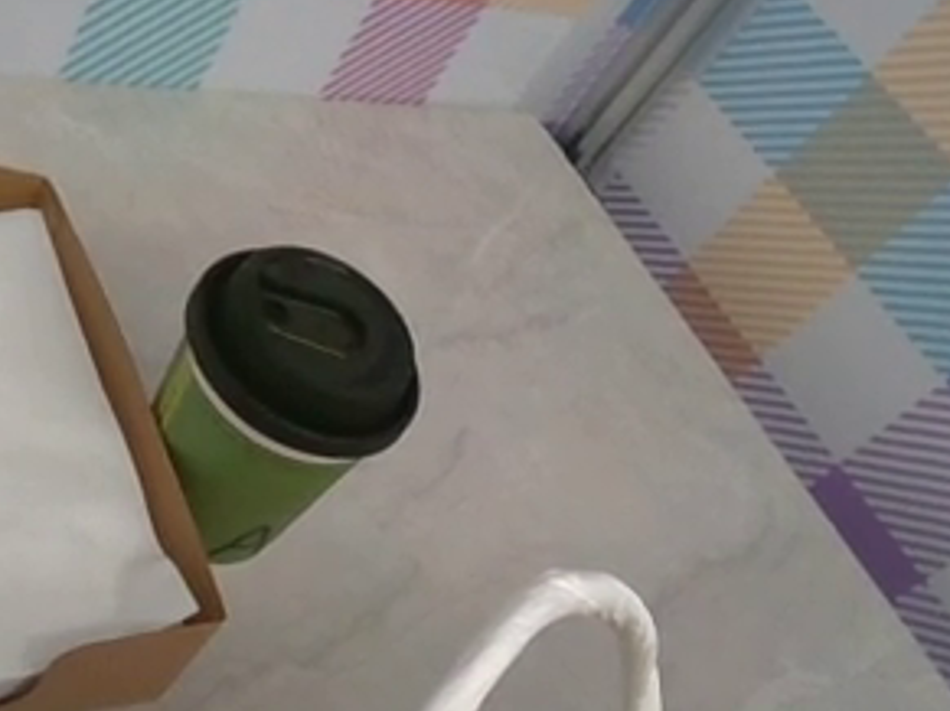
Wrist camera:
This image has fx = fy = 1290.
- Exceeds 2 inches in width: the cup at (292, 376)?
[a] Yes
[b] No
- [a] Yes
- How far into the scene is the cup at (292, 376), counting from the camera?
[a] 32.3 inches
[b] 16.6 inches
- [b] 16.6 inches
